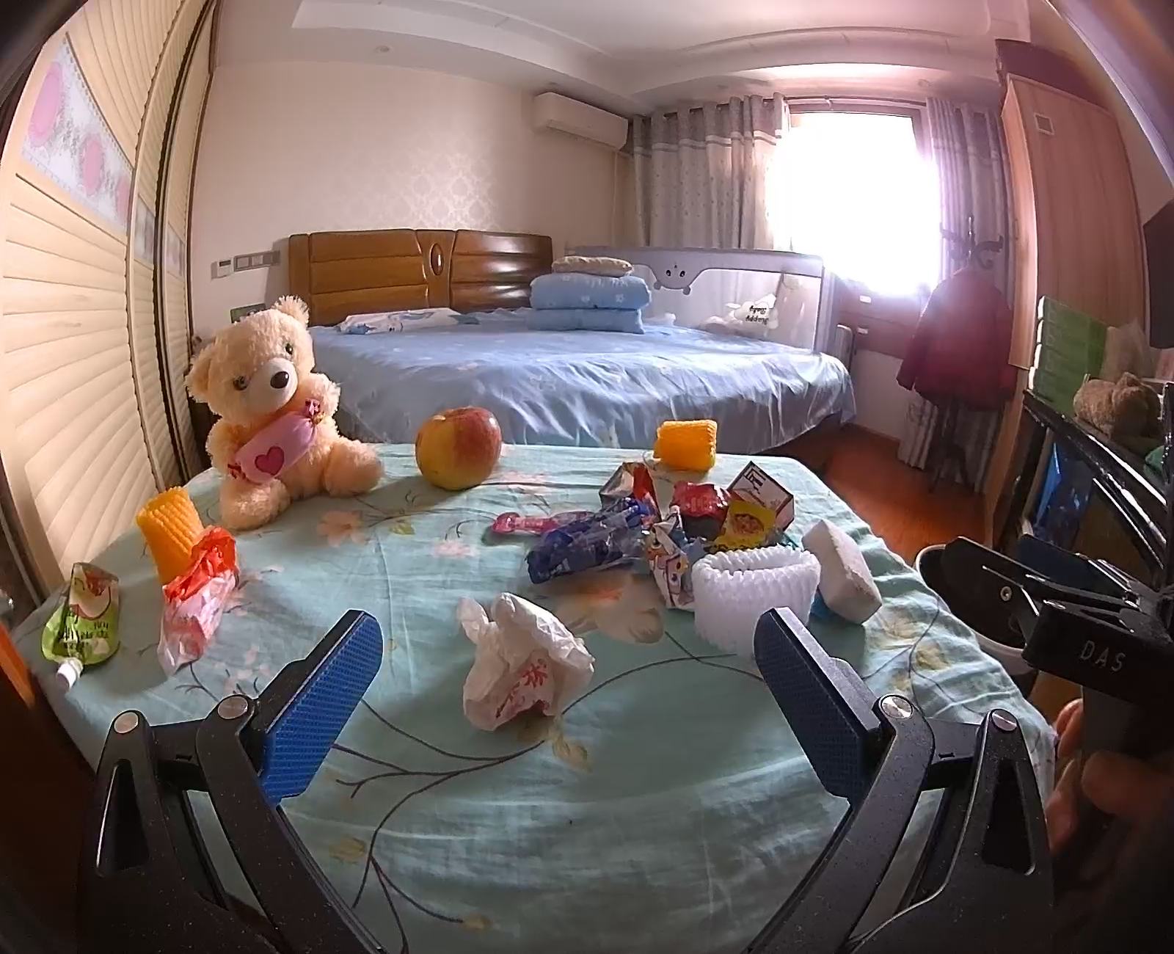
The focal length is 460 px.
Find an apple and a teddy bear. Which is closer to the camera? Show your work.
Apple: at (458, 445), depth ≈ 44.6 cm
Teddy bear: at (254, 376), depth ≈ 33.9 cm
Compare the depths: 33.9 < 44.6
Answer: teddy bear
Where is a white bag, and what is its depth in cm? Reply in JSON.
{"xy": [532, 664], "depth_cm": 21.6}
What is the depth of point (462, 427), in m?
0.448
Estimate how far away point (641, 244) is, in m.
3.148
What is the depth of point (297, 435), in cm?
37.4
